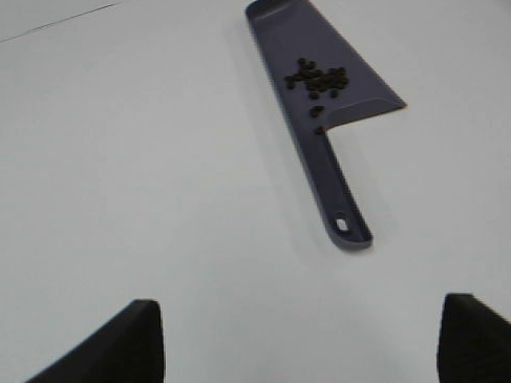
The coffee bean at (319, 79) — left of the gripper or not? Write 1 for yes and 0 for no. 0
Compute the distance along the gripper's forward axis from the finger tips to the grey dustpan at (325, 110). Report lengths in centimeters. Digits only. 38.7
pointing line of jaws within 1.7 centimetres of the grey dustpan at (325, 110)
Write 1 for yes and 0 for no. 0
